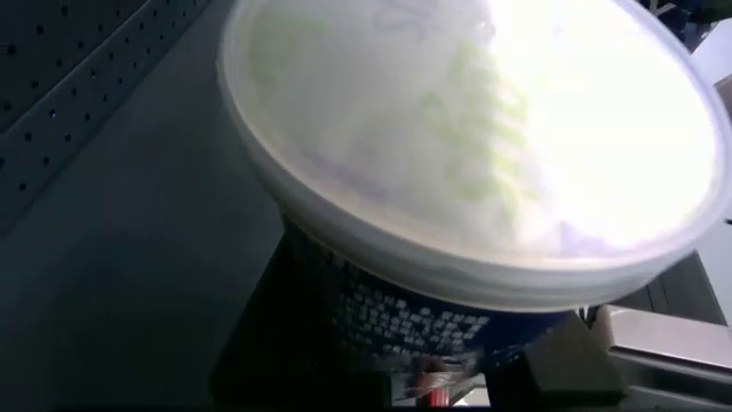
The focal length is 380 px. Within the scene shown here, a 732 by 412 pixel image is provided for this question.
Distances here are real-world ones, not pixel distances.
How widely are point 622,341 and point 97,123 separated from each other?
56.5cm

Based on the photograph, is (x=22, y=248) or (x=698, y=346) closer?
(x=22, y=248)

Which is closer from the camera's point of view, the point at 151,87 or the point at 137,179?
the point at 137,179

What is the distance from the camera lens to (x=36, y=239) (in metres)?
0.252

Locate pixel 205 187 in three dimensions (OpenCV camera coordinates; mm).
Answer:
(-127, -22, 296)

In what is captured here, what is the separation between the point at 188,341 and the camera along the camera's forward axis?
22.8 cm

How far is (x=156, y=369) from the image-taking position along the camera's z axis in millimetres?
217

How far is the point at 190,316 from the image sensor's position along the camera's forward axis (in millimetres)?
236

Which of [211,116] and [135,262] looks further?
[211,116]

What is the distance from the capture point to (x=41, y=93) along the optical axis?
265 millimetres

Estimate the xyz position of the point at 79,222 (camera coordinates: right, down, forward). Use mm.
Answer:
(-202, 5, 264)

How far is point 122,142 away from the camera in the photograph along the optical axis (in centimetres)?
31.5

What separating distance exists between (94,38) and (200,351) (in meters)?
0.271

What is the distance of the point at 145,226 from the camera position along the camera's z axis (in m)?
0.269

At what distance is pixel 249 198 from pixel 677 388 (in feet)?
1.594

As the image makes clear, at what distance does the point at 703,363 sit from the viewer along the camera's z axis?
406 millimetres

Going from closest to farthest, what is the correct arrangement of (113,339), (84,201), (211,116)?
(113,339)
(84,201)
(211,116)

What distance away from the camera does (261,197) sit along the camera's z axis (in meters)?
0.296

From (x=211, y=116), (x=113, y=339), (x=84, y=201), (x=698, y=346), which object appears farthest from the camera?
(x=698, y=346)

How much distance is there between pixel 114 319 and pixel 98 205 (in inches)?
3.73

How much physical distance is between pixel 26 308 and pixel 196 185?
0.127 m

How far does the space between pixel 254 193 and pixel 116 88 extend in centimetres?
17.5

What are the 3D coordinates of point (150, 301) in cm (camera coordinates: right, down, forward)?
(-13.7, 5.5, 23.8)
